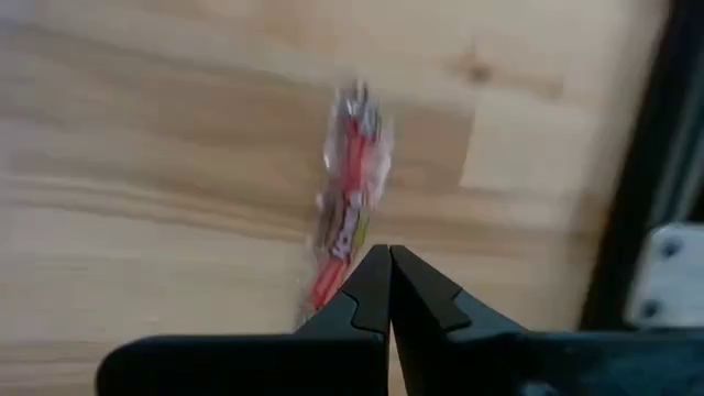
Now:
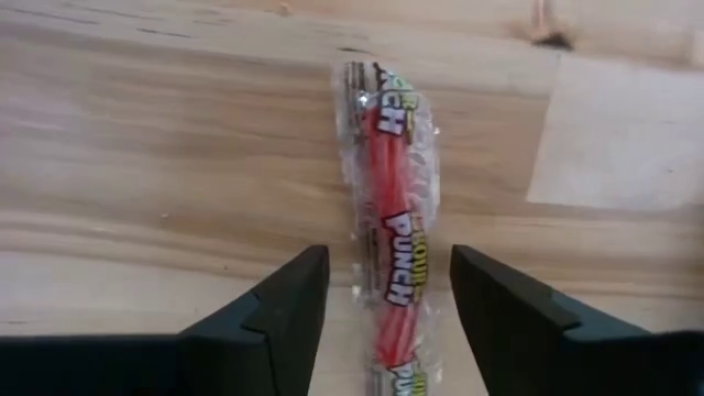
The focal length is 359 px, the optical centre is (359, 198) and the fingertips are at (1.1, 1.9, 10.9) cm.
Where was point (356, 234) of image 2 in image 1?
[323, 202]
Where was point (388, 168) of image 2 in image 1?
[356, 160]
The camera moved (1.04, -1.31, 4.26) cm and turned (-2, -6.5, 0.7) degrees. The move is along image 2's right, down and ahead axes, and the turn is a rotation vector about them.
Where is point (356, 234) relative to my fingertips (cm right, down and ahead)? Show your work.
Same point in image 1: (323, 202)
Lens distortion: small
With the camera's turn undone = (323, 202) rotated by (2, 6.5, -0.7) degrees = (364, 190)
Shift in y = 190 - 234 = -44 px
Pixels from centre = 190 - 198 = -8 px
Depth = (focal length × move down - pixels from centre × move ahead) / shift = (359 × (-1.31) - (-8) × 4.26) / (-44) = (-470.29 - (-34.08)) / (-44) = -436.21 / (-44) = 9.9 cm
Right of the camera = (x - centre x) × depth / focal length = (356 - 359) × 9.9 / 359 = -0.1 cm
Down from the camera = (y - centre y) × depth / focal length = (234 - 198) × 9.9 / 359 = 1.0 cm
Offset = (right, down, depth) - fingertips = (-0.1, 1.0, 9.9) - (1.1, 1.9, 10.9) = (-1.2, -0.9, -1.0) cm
Is that point where the fingertips would close? maybe
